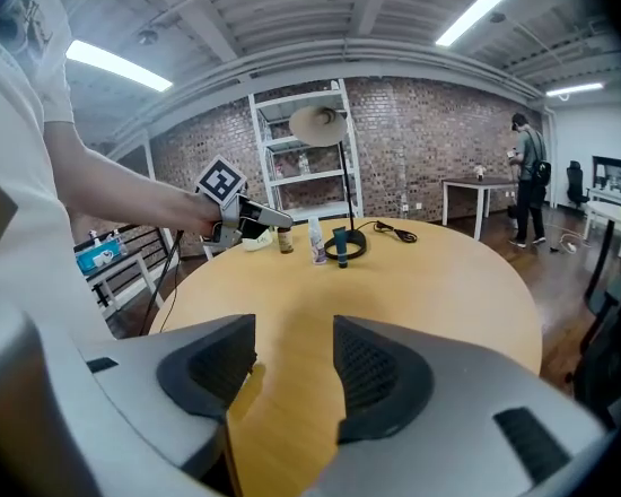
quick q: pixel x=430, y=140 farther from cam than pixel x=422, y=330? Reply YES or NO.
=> YES
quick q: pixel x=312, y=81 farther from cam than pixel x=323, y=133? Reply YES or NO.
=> YES
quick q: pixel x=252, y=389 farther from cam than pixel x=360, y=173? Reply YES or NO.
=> NO
